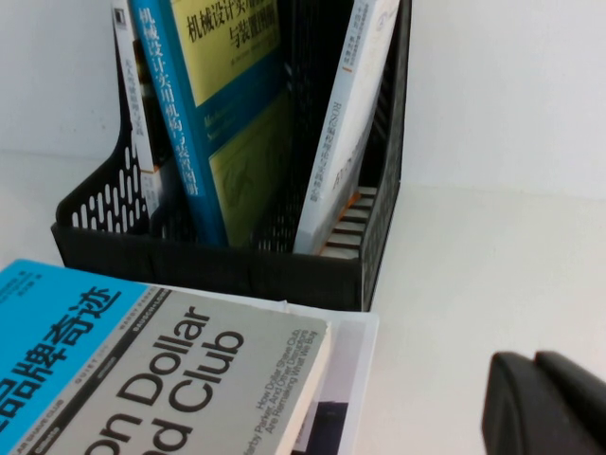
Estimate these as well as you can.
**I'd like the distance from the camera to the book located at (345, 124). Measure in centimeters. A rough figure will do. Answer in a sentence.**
The camera is separated from the book located at (345, 124) by 40 cm.

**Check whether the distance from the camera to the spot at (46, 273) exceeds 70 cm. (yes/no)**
No

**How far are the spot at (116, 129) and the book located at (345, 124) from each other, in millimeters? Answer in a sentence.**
The book located at (345, 124) lies at a distance from the spot at (116, 129) of about 402 mm.

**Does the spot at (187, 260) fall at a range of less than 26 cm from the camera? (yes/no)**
No

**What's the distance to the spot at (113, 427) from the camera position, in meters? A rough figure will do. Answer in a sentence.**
Seen from the camera, the spot at (113, 427) lies at a depth of 0.30 m.

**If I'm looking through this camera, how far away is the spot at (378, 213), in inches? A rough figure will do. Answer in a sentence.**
From the lens, the spot at (378, 213) is about 18 in away.

